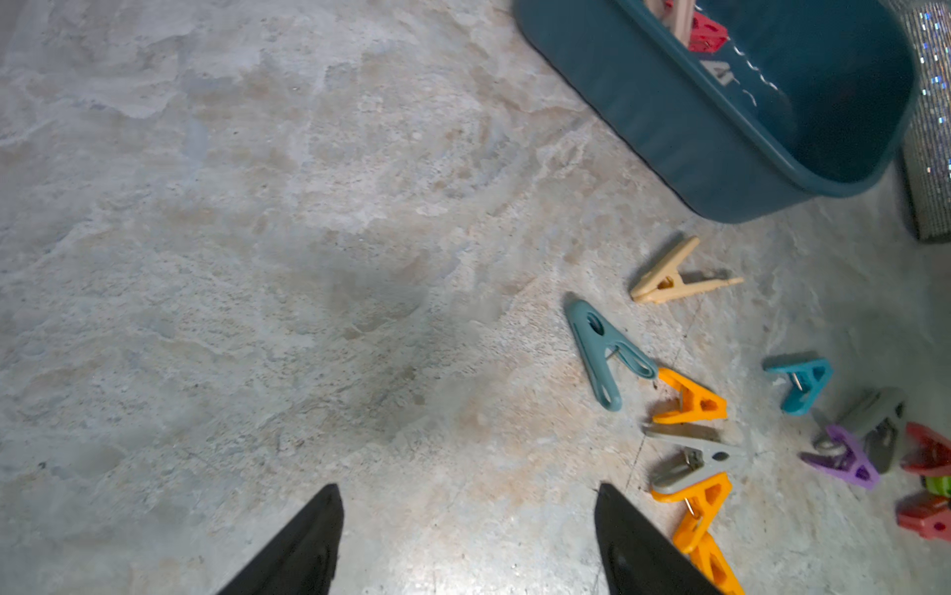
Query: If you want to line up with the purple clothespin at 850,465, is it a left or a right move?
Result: Right
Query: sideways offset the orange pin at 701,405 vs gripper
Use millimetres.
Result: Right: 140 millimetres
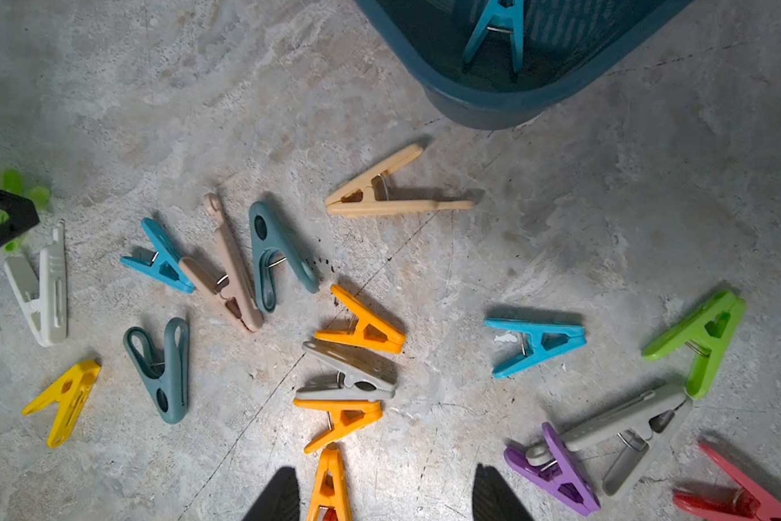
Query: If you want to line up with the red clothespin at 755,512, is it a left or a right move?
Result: Right
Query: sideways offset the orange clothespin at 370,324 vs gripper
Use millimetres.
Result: Left: 3 millimetres
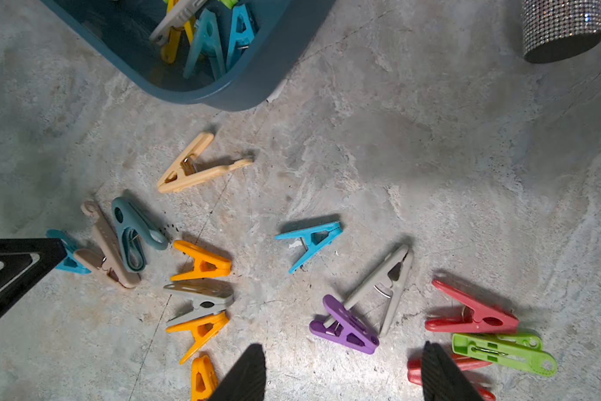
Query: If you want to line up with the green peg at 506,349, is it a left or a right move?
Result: Right
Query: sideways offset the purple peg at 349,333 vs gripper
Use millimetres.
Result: Right: 9 millimetres
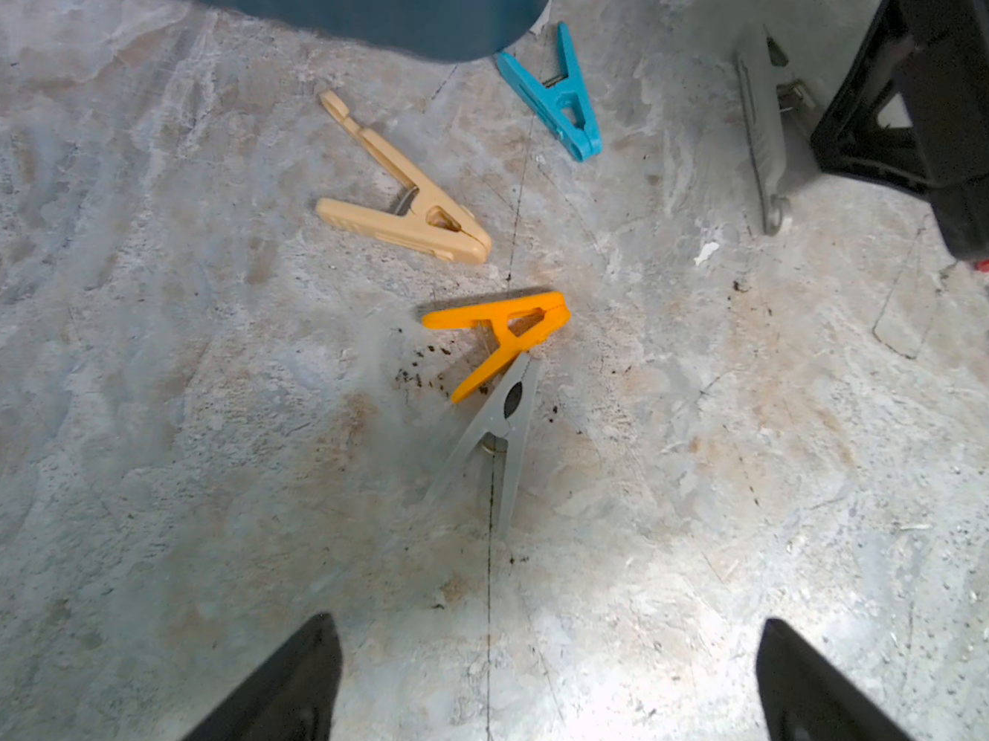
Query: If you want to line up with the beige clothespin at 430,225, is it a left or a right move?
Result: Left
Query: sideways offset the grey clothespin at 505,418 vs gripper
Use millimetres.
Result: Left: 14 millimetres
